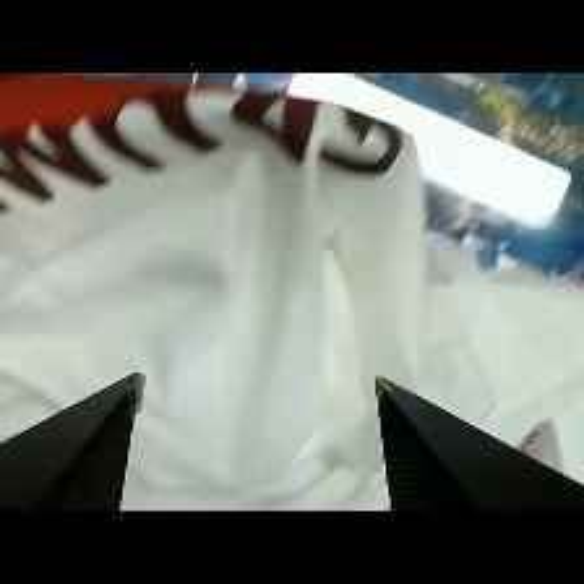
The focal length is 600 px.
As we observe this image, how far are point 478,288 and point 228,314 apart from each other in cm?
14.8

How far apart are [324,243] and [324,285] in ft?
0.08

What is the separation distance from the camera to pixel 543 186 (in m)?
0.35

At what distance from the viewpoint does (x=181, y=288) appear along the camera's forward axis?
0.35 m

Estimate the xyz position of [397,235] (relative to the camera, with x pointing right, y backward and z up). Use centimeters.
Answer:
(8.4, -35.0, 5.2)

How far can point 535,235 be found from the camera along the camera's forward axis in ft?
1.15

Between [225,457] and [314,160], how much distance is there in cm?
17.8

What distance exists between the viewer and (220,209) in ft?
1.12

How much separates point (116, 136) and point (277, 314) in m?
0.14

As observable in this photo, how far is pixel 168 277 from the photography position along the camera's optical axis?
0.35m

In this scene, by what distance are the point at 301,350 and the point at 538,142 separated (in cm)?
18.5

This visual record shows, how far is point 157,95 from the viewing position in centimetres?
34.3

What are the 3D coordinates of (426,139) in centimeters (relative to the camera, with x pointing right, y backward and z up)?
(10.2, -35.3, 10.9)

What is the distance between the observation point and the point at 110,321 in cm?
35.0

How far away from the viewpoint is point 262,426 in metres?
0.34

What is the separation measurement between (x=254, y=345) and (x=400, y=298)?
0.09 meters

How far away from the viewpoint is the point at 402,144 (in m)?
0.35

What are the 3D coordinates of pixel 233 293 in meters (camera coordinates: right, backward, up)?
(-0.012, -0.341, 0.018)
